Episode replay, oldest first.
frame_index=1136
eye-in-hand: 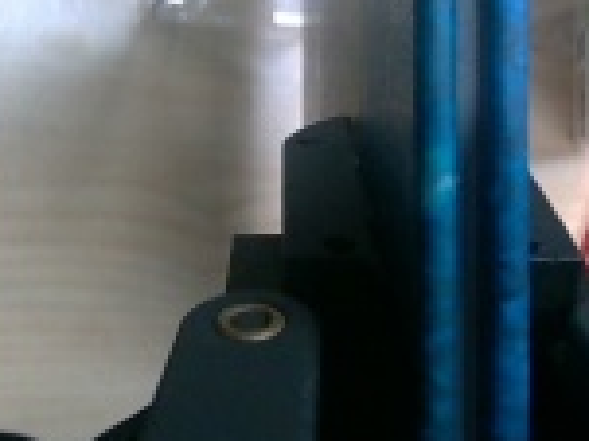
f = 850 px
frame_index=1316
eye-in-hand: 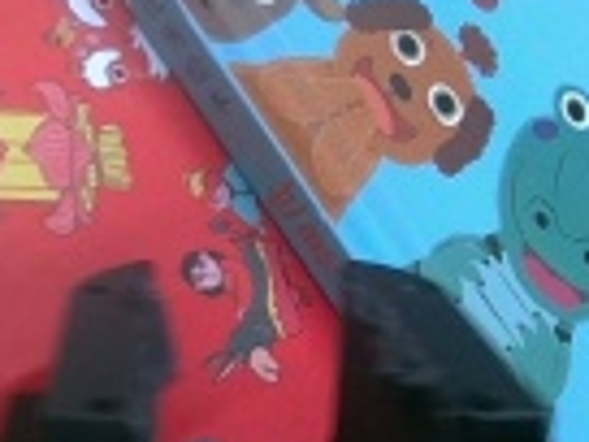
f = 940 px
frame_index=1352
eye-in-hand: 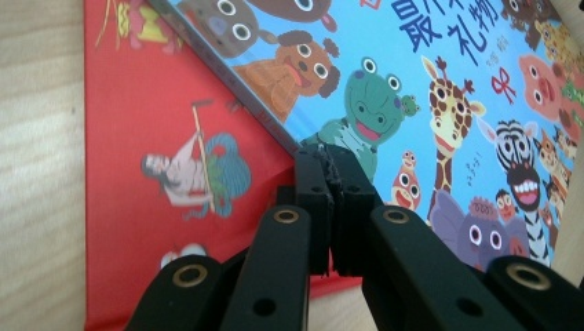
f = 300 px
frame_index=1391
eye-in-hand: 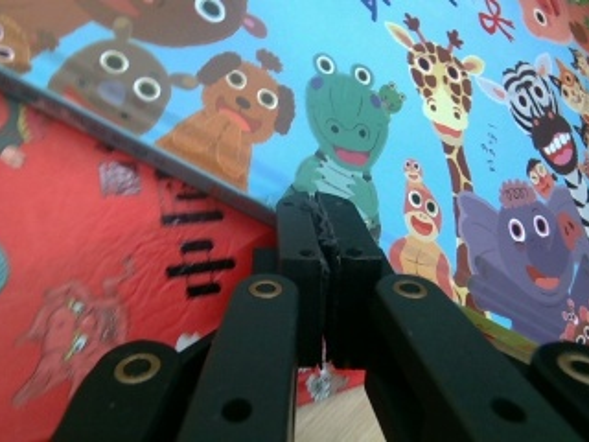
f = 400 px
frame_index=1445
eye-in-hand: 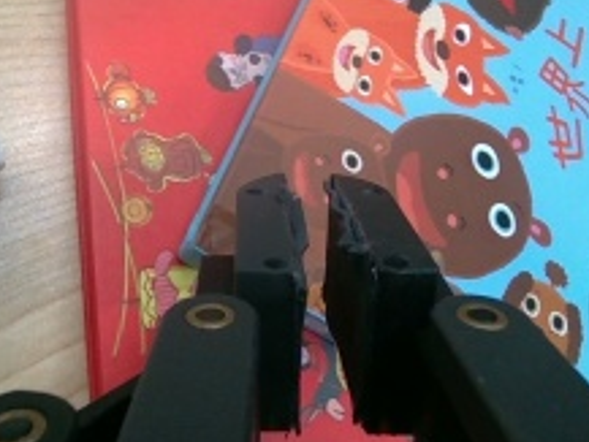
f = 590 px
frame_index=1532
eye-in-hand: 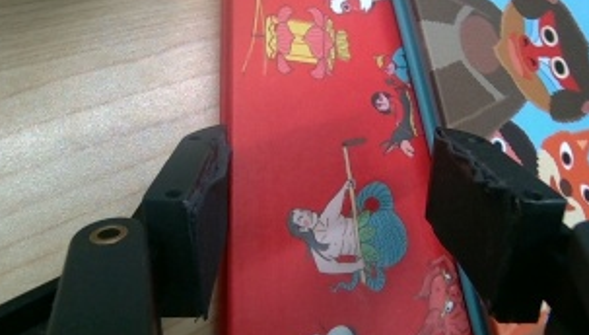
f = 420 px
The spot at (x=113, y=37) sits 10.7 cm from the camera.
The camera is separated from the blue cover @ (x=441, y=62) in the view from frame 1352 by 15.1 cm.
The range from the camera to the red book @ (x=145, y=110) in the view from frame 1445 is 12.7 cm.
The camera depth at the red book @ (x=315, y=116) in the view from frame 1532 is 11.1 cm.
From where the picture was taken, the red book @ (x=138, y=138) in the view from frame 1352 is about 9.1 cm away.
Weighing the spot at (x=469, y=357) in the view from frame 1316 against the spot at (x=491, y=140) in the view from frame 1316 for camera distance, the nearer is the spot at (x=469, y=357) in the view from frame 1316.
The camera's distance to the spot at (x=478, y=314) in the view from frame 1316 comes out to 13.6 cm.
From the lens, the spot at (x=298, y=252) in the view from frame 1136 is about 8.5 cm away.
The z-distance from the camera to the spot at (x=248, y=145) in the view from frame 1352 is 10.7 cm.
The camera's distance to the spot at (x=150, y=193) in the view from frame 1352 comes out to 9.0 cm.
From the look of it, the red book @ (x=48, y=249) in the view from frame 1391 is 8.6 cm from the camera.
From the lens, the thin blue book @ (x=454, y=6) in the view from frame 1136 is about 6.9 cm away.
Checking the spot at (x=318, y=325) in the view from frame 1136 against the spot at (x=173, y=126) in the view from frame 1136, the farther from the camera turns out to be the spot at (x=173, y=126) in the view from frame 1136.
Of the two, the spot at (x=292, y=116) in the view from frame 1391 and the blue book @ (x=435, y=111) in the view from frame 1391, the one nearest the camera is the spot at (x=292, y=116) in the view from frame 1391.
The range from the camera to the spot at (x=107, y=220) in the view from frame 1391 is 9.3 cm.
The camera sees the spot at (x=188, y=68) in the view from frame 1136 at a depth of 36.0 cm.
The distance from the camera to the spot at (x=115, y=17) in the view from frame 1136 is 34.8 cm.
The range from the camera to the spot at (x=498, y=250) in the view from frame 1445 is 15.0 cm.
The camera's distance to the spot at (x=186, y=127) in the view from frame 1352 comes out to 9.8 cm.
